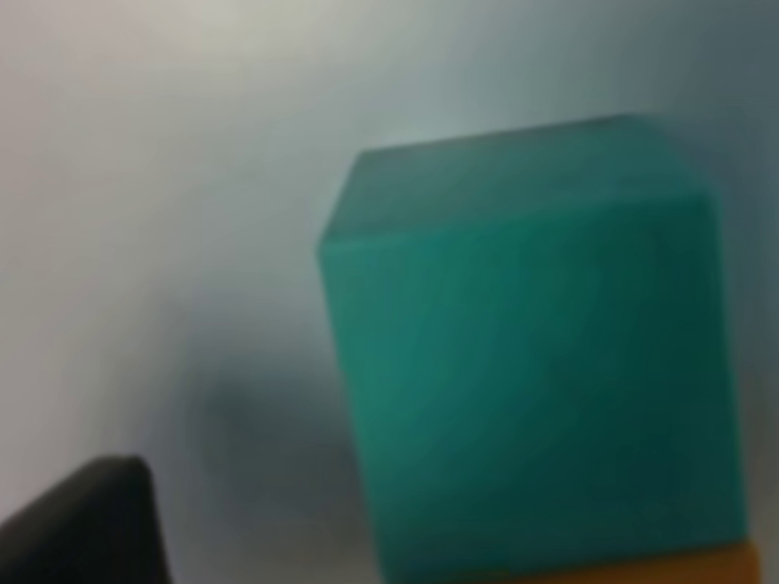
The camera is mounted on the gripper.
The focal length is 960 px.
- How wide does the teal cube measure?
[a] 4.1 cm [b] 8.9 cm
- a
- Estimate depth: the teal cube.
[a] 21.3 cm [b] 10.5 cm
- b
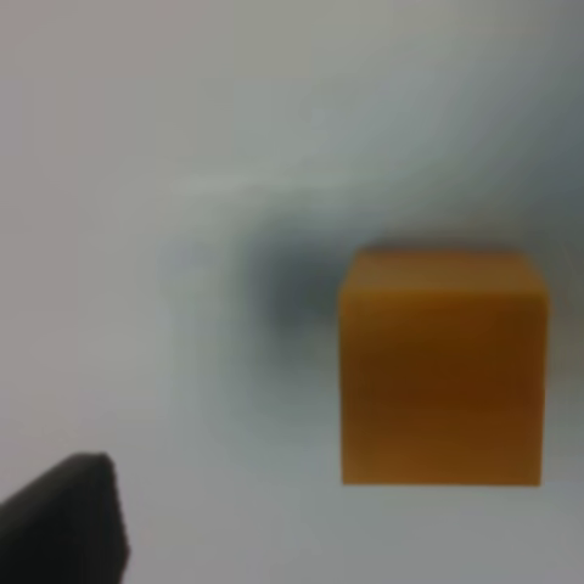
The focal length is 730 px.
- How wide does the cube measure?
[a] 3.8 cm [b] 0.8 cm [c] 0.4 cm [d] 1.8 cm
- a
- Estimate depth: the cube.
[a] 13.7 cm [b] 3.1 cm [c] 6.5 cm
- a
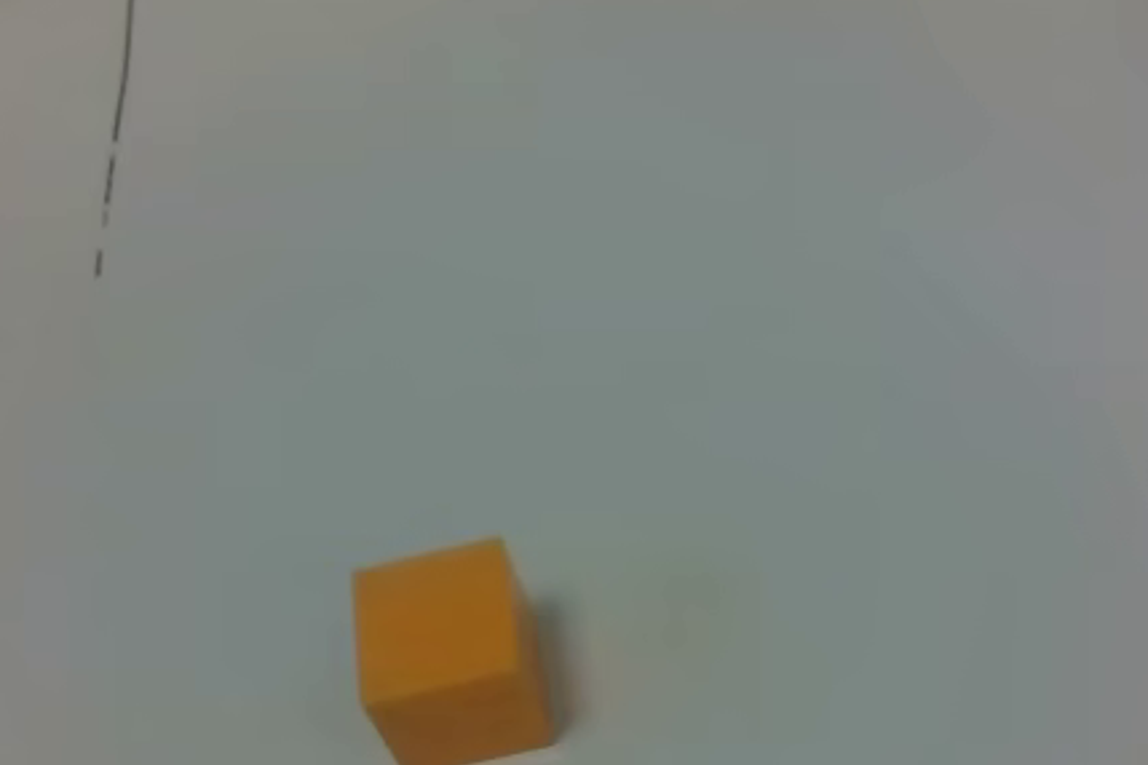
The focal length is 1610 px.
- How wide does the orange cube measure?
[a] 18.6 cm [b] 9.0 cm [c] 4.3 cm
- c
- Estimate depth: the orange cube.
[a] 24.4 cm [b] 38.2 cm [c] 15.5 cm
- b
